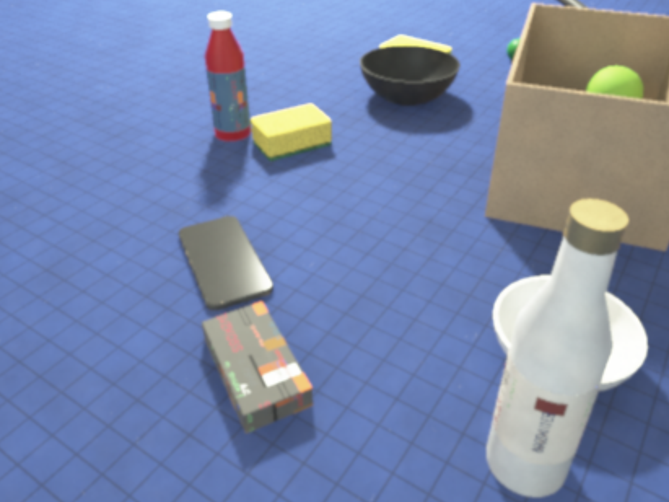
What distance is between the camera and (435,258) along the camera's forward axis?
666mm

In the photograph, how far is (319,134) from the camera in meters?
0.843

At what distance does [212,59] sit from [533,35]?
0.460 m

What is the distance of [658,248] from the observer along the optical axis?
673 millimetres

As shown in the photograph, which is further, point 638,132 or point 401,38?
point 401,38

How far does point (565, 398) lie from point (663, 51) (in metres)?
0.644

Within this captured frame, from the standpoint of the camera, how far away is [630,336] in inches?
21.16

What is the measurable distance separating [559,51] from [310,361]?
0.605 m

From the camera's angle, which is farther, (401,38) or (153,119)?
(401,38)

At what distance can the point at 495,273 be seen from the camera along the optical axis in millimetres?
646

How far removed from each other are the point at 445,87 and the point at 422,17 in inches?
18.89

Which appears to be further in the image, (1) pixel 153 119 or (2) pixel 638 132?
(1) pixel 153 119

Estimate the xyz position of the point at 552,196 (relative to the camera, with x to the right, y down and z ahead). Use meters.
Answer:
(0.247, -0.062, 0.679)

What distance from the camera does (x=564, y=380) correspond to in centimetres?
37.4

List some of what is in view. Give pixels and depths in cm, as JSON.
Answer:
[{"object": "box", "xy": [256, 367], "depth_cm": 51.9}, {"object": "phone", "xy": [225, 263], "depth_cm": 64.9}, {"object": "bottle", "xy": [557, 357], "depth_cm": 36.8}]

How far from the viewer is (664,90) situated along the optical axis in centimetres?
81.0

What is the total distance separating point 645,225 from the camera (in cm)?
66.2

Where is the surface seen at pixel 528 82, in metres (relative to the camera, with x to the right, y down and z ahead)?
(0.295, -0.256, 0.903)
